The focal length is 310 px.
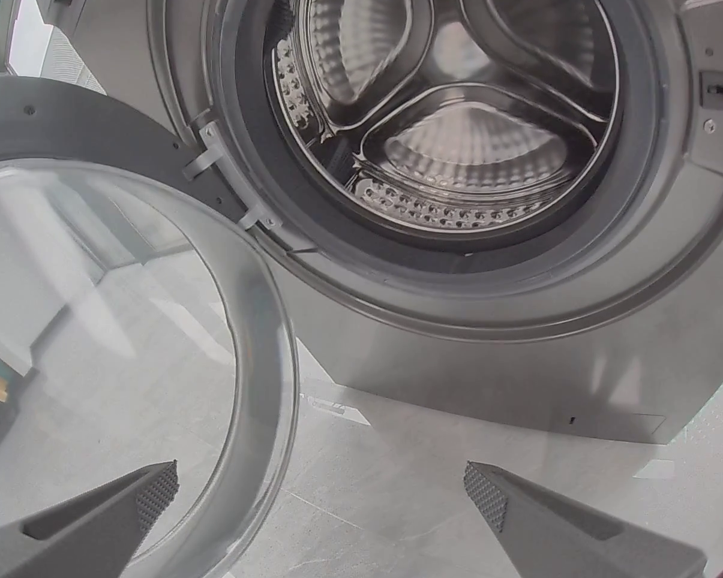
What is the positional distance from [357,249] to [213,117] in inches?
7.19

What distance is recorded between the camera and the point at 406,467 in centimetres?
47.0

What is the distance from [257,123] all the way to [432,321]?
0.25 meters

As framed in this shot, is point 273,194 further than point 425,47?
No

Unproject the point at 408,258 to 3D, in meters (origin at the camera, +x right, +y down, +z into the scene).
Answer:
(0.048, -0.031, 0.319)

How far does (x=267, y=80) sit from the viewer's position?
223 mm

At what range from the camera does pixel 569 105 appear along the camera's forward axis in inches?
13.54

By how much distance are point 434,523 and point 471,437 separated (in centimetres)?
14.6

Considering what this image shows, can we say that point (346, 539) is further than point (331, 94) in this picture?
No

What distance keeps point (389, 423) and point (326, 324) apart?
248mm

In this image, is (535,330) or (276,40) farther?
(535,330)

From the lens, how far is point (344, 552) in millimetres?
392

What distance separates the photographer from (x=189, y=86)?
21.9 cm

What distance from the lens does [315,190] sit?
12.78 inches

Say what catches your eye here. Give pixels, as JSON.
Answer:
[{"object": "door", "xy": [36, 354]}]

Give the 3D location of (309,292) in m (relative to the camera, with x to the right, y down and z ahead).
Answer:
(-0.063, 0.005, 0.377)

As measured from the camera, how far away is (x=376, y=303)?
0.35 meters

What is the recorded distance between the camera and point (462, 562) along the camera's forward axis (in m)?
0.33
